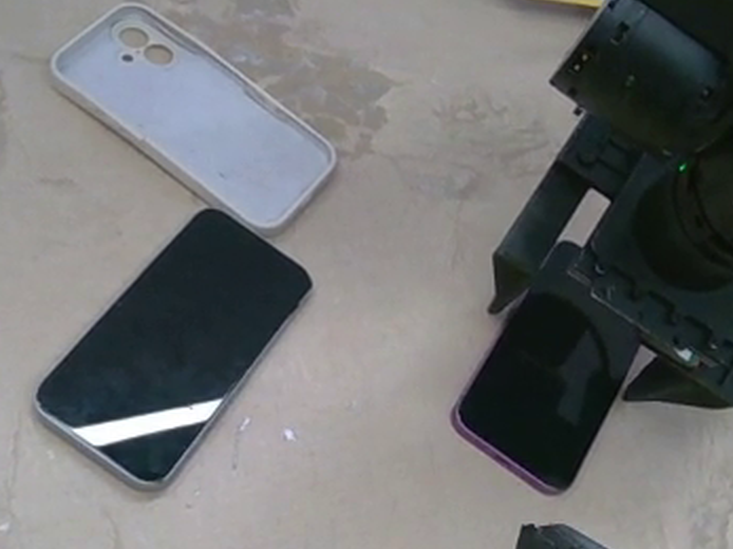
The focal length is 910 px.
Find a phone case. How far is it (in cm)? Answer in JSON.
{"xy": [136, 72], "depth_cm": 49.3}
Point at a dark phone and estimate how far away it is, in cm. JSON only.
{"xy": [541, 395], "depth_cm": 47.1}
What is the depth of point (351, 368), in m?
0.455
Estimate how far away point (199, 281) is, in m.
0.442
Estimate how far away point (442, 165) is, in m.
0.529
